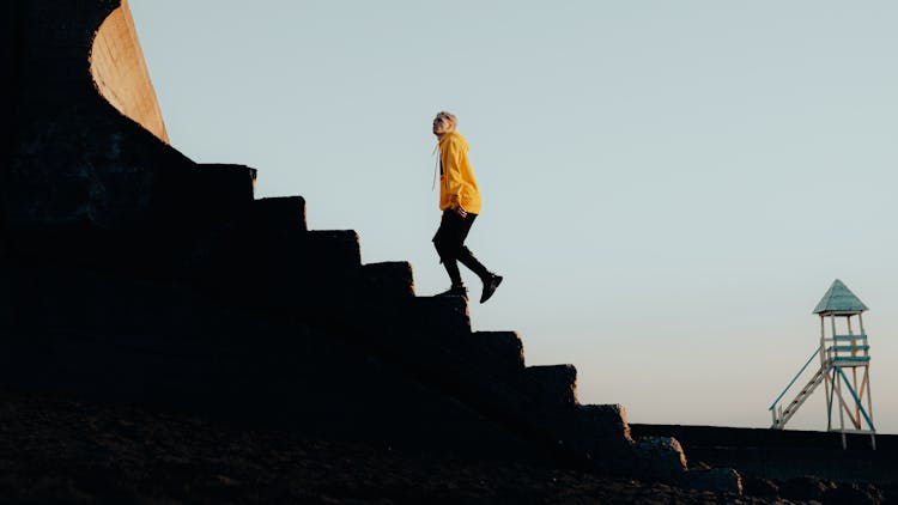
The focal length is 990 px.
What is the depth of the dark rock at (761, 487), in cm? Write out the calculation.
Endpoints: (742, 485), (780, 490)
Physical size ≈ 36.9 cm
Size in the image = √((780 − 742)² + (490 − 485)²) = 38 px
Distance from the camera = focal length × physical size ÷ size in the image = 990 × 36.9 ÷ 38 = 961.3 cm
